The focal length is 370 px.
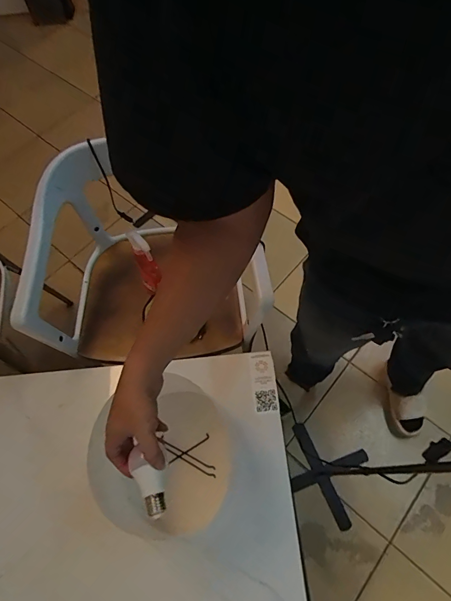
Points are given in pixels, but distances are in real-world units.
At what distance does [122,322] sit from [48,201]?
39.5 cm

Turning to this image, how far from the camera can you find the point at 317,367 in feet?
4.435

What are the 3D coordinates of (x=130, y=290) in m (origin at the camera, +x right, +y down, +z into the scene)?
(-0.289, -0.030, 1.110)

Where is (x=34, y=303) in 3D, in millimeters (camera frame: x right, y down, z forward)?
(-445, 8, 855)

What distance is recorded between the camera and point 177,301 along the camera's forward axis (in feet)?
1.474

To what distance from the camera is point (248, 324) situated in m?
0.926

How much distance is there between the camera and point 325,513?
1.218 m

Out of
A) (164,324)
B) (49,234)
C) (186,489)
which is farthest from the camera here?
(49,234)

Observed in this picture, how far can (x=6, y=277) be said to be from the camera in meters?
1.141

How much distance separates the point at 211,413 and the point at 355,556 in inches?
29.82

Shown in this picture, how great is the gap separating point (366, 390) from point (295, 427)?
309mm

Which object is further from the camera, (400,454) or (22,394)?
(400,454)

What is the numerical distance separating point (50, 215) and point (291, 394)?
0.962 metres

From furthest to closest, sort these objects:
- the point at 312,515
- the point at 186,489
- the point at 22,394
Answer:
the point at 312,515
the point at 22,394
the point at 186,489

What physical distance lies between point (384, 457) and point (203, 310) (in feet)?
3.720

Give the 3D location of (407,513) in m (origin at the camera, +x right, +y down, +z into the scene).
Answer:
(0.602, 0.707, 1.215)

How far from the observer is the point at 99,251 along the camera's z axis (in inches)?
43.96

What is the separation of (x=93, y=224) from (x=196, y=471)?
2.334ft

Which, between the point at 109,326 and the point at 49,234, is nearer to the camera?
the point at 49,234

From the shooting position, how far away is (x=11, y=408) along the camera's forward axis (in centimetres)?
100.0

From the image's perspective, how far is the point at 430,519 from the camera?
120.4 cm

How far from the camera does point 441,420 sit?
1.333 metres

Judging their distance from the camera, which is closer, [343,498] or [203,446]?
[203,446]
